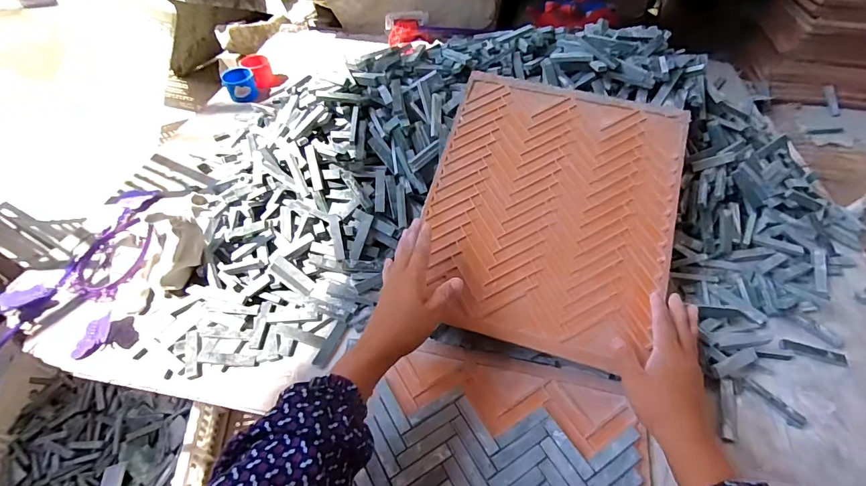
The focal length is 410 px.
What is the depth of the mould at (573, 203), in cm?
51.9
